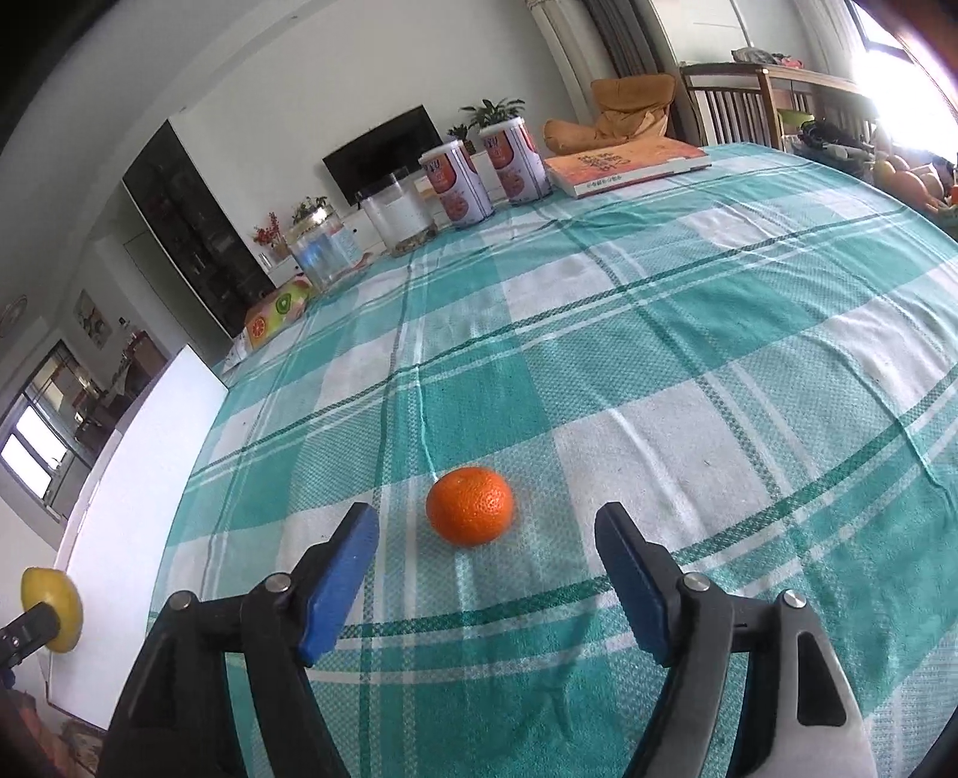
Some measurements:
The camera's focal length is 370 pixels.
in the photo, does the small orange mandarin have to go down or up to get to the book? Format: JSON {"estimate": "up"}
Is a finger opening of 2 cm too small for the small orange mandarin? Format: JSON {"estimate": true}
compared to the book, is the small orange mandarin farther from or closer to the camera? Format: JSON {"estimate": "closer"}
